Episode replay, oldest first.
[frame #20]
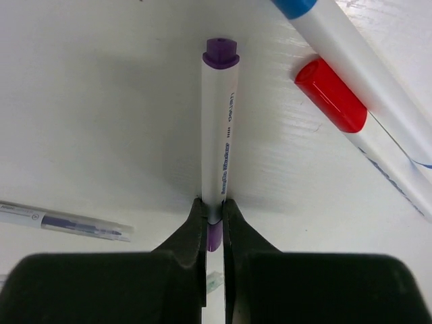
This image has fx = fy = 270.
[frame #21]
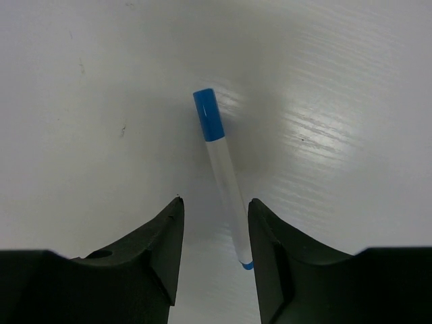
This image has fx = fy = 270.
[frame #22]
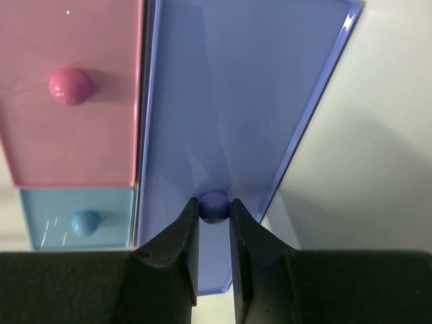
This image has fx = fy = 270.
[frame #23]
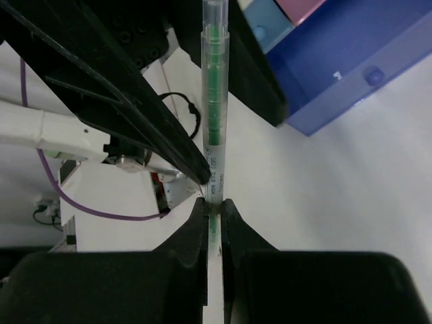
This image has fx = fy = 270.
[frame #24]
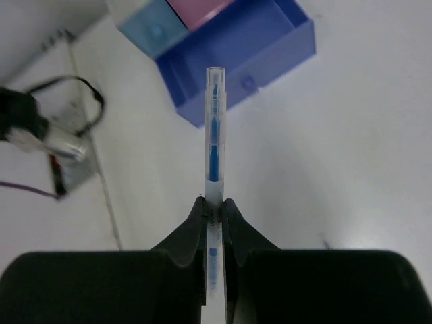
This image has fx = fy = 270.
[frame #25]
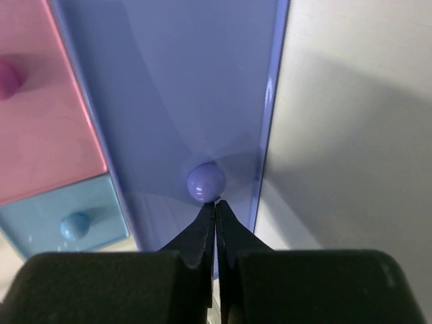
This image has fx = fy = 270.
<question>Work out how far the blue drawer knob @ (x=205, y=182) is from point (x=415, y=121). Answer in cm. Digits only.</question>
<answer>8.7</answer>
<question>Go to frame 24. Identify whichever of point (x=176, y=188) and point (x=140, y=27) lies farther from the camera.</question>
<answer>point (x=176, y=188)</answer>
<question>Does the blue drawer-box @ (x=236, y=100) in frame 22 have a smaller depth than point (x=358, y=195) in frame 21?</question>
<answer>Yep.</answer>
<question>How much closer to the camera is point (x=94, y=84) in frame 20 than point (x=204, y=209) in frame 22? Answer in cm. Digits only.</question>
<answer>4.1</answer>
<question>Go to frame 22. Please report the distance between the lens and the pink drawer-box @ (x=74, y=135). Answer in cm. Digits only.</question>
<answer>16.3</answer>
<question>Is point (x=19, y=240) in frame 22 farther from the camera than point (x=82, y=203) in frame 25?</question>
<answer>Yep.</answer>
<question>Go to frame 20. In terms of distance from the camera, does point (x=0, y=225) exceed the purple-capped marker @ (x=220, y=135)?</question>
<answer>Yep.</answer>
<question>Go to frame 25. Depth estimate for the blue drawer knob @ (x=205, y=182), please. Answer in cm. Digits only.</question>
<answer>13.0</answer>
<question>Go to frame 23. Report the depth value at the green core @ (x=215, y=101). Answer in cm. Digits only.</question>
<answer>10.1</answer>
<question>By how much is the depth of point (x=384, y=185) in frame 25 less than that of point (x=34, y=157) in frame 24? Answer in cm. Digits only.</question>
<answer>53.1</answer>
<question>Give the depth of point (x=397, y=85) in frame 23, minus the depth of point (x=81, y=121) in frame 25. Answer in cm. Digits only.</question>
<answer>17.3</answer>
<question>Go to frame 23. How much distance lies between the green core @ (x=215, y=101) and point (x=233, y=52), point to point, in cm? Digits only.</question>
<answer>2.0</answer>
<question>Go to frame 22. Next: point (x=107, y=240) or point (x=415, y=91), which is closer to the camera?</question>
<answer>point (x=415, y=91)</answer>
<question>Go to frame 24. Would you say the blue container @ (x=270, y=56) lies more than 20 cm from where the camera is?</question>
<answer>Yep.</answer>
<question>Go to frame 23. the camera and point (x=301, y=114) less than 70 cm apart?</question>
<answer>Yep.</answer>
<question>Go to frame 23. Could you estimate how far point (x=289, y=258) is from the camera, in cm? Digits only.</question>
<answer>3.4</answer>
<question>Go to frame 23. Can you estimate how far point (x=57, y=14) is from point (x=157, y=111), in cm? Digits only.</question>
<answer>4.0</answer>
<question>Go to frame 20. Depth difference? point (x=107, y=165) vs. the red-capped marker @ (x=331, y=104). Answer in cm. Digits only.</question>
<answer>3.6</answer>
